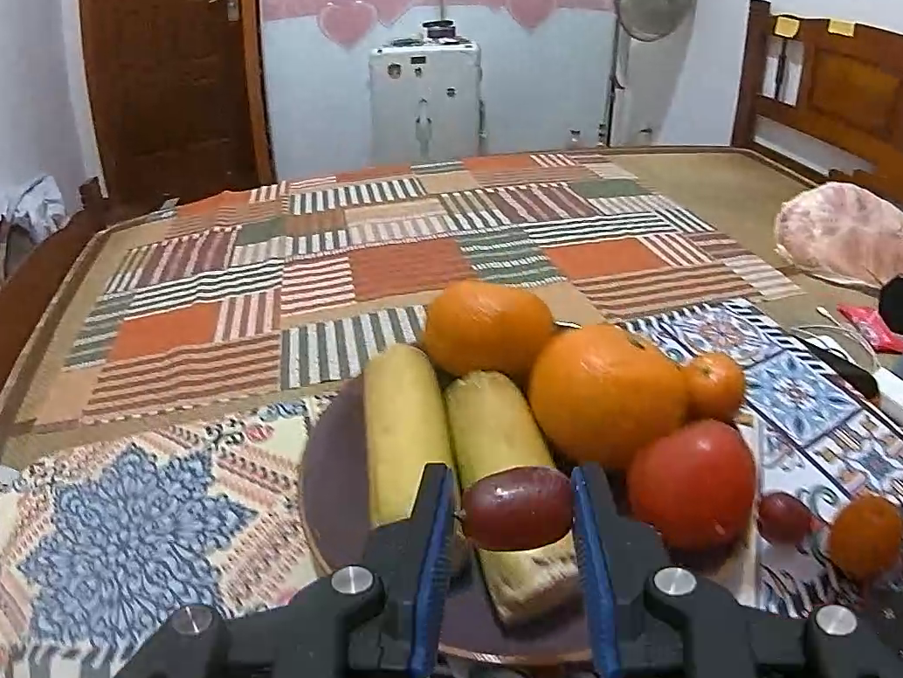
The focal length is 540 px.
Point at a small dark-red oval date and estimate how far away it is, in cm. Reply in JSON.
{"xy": [518, 519], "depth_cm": 11.0}
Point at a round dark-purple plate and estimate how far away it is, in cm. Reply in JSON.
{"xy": [333, 506], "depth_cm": 20.2}
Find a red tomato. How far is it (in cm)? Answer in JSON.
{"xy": [692, 484], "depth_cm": 17.1}
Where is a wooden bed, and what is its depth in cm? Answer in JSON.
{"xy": [429, 270], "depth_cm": 80.4}
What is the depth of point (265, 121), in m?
1.732
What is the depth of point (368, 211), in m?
0.998
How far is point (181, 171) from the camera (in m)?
2.180
